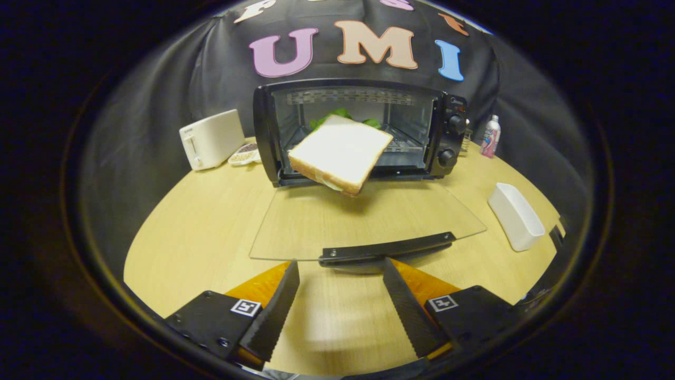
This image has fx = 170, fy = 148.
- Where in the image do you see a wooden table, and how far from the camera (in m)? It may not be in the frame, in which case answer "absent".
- 200,227, 0.206m
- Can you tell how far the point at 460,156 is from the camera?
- 0.451m
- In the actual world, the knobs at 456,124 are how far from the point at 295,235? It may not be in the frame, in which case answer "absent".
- 0.319m
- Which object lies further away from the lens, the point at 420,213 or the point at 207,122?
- the point at 207,122
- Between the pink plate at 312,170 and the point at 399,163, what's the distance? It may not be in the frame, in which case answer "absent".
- absent
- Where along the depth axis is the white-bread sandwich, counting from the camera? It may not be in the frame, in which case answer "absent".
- 0.210m
